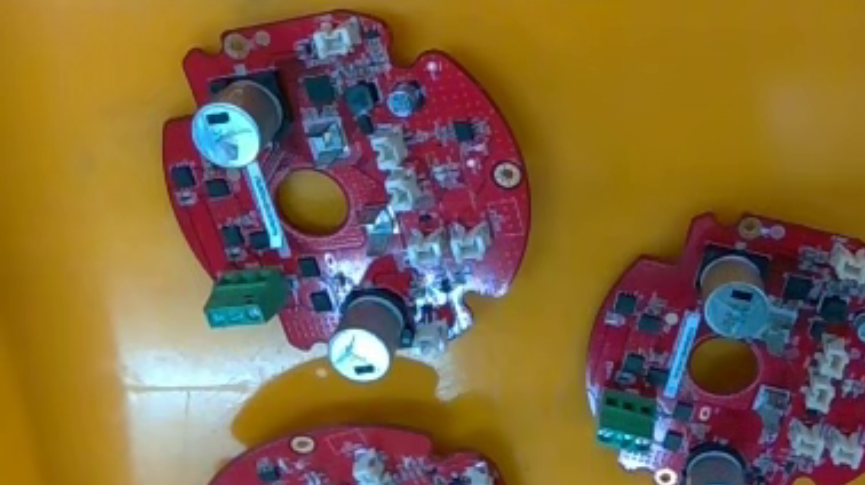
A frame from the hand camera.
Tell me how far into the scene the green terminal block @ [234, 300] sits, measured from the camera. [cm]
22.3
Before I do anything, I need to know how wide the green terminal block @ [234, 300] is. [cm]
2.0
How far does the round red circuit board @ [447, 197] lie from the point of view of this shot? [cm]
21.8
